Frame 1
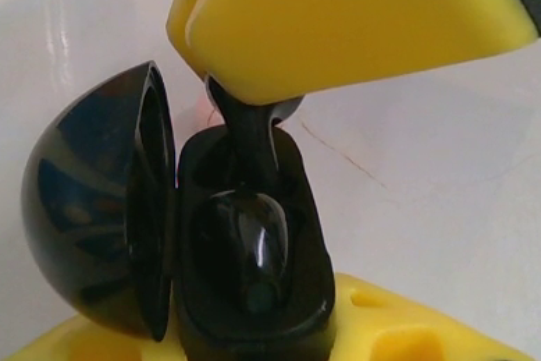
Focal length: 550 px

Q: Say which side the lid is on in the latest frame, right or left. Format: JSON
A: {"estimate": "left"}
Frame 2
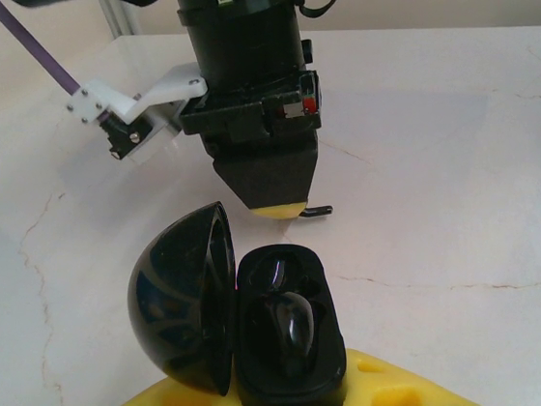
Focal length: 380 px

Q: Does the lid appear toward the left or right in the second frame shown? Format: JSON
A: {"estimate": "left"}
